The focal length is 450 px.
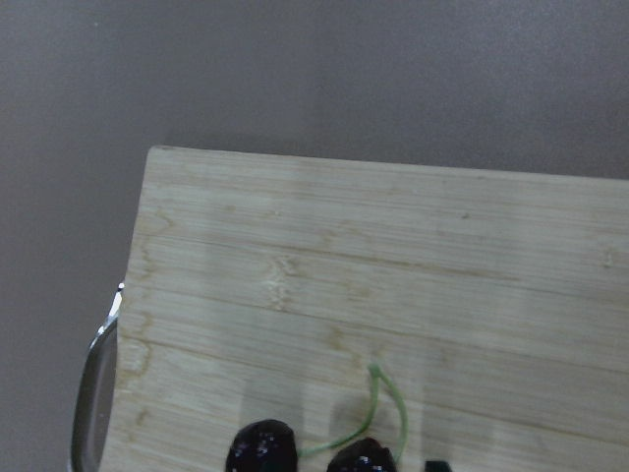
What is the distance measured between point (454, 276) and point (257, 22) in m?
0.155

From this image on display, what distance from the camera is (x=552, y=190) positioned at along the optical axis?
163 millimetres

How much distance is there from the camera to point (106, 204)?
231 mm

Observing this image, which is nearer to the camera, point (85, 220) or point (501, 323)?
point (501, 323)

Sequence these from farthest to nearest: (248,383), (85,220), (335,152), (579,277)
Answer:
1. (85,220)
2. (335,152)
3. (248,383)
4. (579,277)

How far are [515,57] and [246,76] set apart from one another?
0.121m

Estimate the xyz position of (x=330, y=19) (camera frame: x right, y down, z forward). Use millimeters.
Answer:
(7, -101, 213)

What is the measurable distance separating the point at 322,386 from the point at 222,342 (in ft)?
0.148

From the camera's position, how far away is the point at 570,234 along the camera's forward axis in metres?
0.159

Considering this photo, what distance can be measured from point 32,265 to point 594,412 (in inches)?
10.20

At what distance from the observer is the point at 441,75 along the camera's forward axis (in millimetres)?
196

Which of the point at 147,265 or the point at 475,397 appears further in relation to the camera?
the point at 147,265

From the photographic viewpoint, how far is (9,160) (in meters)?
0.252

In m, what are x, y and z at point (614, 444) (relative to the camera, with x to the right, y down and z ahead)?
(0.098, 0.069, 0.148)

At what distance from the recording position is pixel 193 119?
22.4cm

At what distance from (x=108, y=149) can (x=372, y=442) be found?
0.189 m

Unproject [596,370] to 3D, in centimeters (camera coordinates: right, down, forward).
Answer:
(9.4, 4.6, 15.2)

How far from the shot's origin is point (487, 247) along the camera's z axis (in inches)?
6.53

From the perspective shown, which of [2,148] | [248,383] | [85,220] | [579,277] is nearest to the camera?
[579,277]

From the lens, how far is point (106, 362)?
215 mm

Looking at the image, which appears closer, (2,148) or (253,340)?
(253,340)

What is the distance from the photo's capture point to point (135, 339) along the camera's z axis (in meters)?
0.197

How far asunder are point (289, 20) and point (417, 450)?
0.196m
